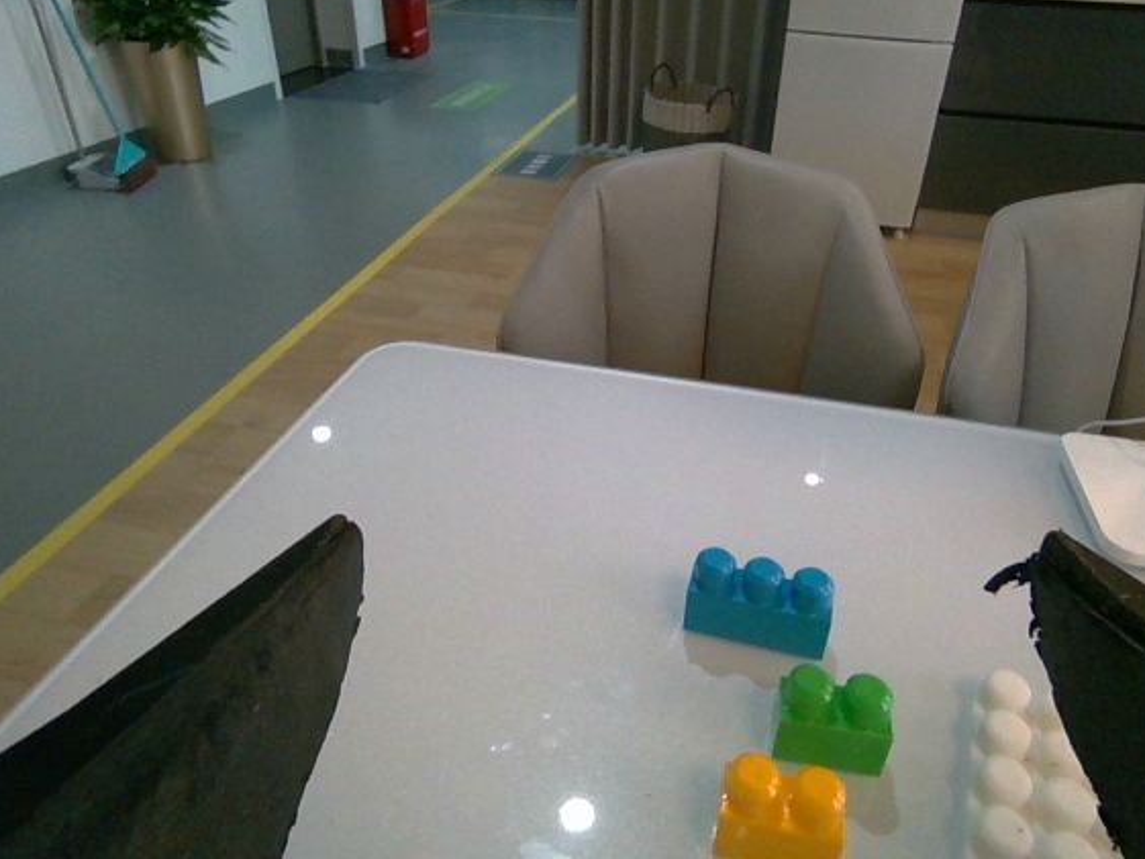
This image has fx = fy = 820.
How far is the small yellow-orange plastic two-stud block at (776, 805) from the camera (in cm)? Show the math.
Actual size: about 6.0 cm
Edge pixels: (719, 805), (845, 805)
Size in the image = 845 - 719 = 126 px
Distance = focal length * actual size / size in the image = 820 * 6.0 / 126 = 39.0 cm
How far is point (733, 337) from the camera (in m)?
0.916
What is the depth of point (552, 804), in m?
0.444
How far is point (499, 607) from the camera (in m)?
0.571
